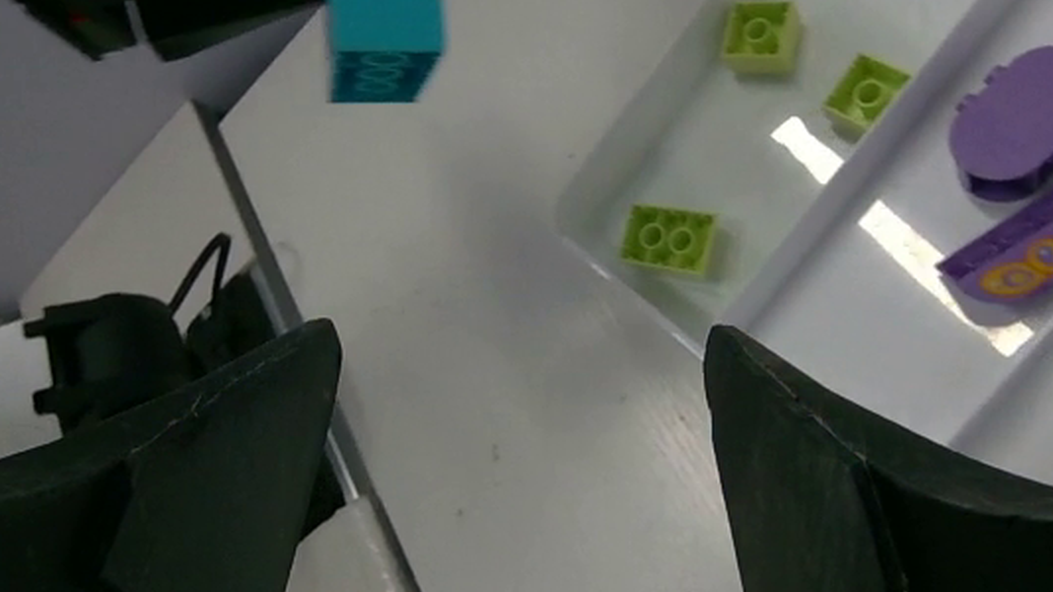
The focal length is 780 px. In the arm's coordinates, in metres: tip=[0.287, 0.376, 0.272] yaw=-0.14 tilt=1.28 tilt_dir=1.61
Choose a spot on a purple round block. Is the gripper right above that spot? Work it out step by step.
Purple round block: at (1032, 119)
Where the gripper would land: (816, 447)
Offset right in the picture ≈ 0.107 m
Offset up in the picture ≈ 0.120 m
Picture right, in the arm's axes = (cos(yaw), sin(yaw)) = (cos(-0.14), sin(-0.14)) = (0.990, -0.140)
Picture up, in the arm's axes = (-sin(yaw), cos(yaw)) = (0.140, 0.990)
Move = offset right * picture right + offset up * picture up = 0.107 * (0.990, -0.140) + 0.120 * (0.140, 0.990) = (0.123, 0.104) m
Goal = tip + move = (0.287, 0.376) + (0.123, 0.104) = (0.410, 0.480) m
Distance to move = sqrt(0.123^2 + 0.104^2) = 0.161 m
Lined up (within 0.02 m)? 0.161 >= 0.02, so no
